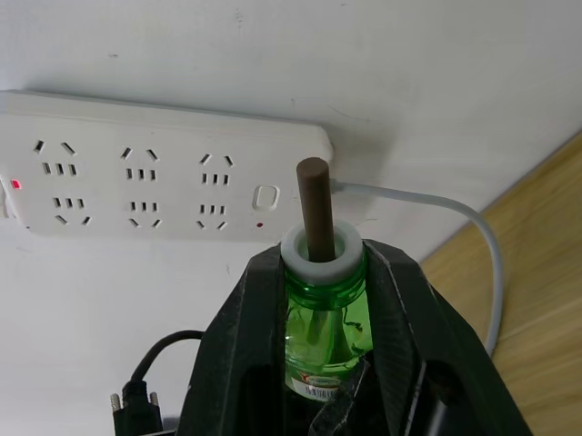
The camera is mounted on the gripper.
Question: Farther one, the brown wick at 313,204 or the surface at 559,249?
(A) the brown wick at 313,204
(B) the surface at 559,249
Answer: B

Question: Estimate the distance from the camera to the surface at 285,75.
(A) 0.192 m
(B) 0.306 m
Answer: A

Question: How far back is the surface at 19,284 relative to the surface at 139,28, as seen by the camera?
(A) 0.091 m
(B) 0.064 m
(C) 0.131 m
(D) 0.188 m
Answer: C

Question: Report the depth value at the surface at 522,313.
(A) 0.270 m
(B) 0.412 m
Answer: A

